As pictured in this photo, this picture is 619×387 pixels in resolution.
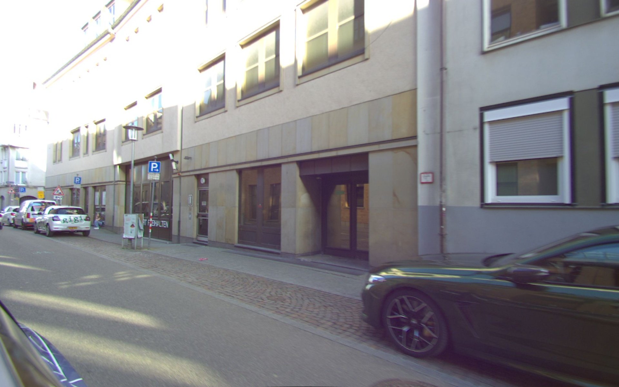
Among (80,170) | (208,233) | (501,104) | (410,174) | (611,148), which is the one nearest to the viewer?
(611,148)

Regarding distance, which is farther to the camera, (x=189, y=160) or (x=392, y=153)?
(x=189, y=160)

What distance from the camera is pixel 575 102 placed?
4936 millimetres

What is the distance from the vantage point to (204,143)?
41.6 feet

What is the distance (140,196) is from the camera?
18.1 meters

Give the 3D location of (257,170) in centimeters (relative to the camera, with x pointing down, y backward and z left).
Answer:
(-70, -1047, 155)

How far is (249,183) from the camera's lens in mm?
11355

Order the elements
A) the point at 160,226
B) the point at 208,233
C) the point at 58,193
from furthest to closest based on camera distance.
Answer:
the point at 58,193, the point at 160,226, the point at 208,233

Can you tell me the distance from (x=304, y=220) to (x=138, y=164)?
13.6 m

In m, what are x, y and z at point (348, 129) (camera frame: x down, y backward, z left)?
(-1.48, -7.78, -1.06)

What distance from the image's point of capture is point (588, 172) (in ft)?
15.5

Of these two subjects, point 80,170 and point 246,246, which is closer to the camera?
point 246,246

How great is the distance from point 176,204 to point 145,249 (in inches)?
106

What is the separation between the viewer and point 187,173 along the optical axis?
44.2 feet

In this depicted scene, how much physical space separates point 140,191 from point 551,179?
18.5 m

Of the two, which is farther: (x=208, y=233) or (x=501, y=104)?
(x=208, y=233)

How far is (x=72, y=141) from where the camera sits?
83.6ft

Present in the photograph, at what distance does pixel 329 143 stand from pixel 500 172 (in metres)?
3.88

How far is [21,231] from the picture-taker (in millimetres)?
19309

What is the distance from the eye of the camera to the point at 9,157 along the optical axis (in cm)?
3623

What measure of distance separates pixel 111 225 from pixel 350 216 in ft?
56.0

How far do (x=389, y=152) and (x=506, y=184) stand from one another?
230 cm

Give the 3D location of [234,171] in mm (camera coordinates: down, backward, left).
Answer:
(-695, -11159, 2447)
